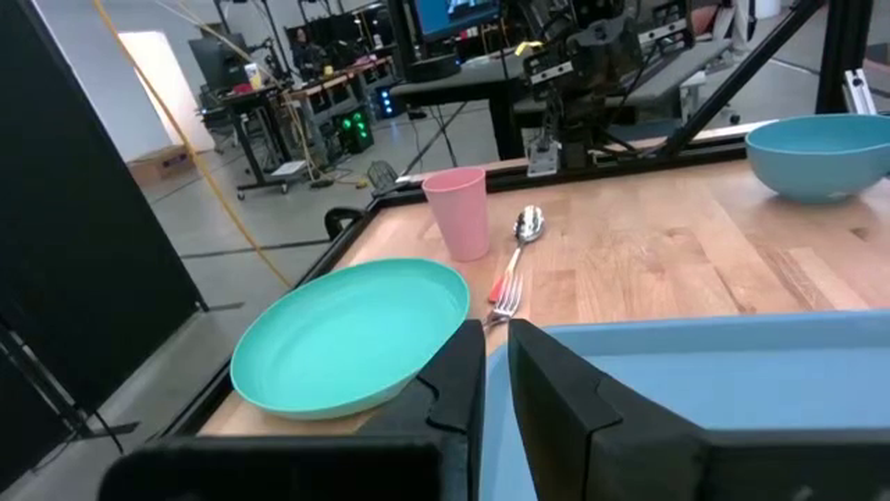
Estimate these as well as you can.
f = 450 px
Input: Horizontal alignment with the tray located at x=727, y=368 requires moving which way, left or right? Return JSON.
Output: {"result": "right"}
Input: How deep is the tray located at x=727, y=368 relative to the fingertips, in the gripper's pointing direction in millimeters? Return JSON.
Output: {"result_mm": 200}
Input: how about the tray located at x=727, y=368, up or down from the tool axis in the gripper cam? Return JSON.
Output: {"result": "down"}
